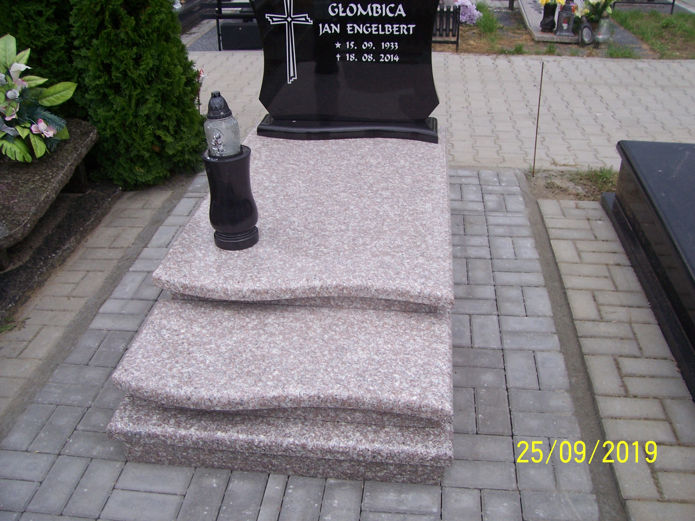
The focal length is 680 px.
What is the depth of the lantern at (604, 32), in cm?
612.6
